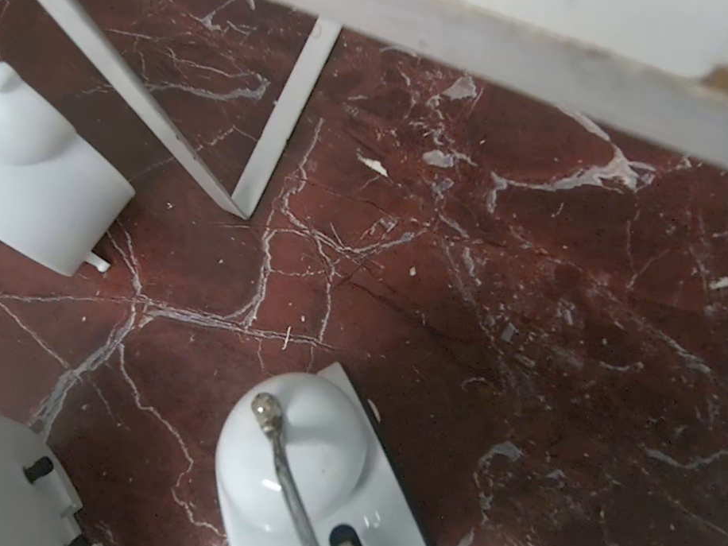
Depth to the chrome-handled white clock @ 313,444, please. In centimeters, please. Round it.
About 12 cm
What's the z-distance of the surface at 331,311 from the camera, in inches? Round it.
About 9 in
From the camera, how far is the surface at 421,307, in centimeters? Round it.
About 22 cm
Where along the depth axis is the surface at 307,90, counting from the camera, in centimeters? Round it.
About 25 cm
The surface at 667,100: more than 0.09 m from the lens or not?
No
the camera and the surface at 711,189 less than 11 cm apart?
No
